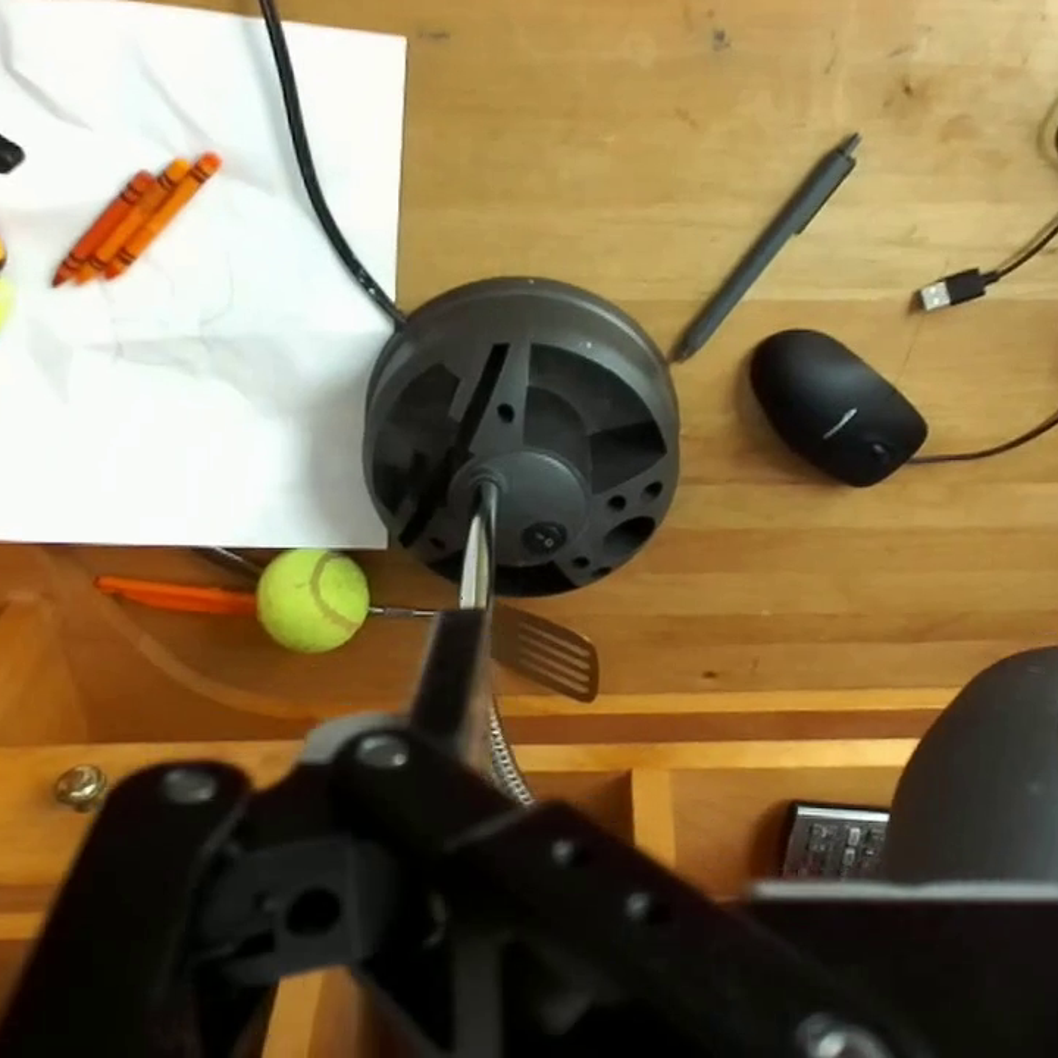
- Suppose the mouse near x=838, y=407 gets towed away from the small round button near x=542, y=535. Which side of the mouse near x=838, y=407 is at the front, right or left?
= right
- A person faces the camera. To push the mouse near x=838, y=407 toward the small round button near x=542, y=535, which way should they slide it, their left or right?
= right
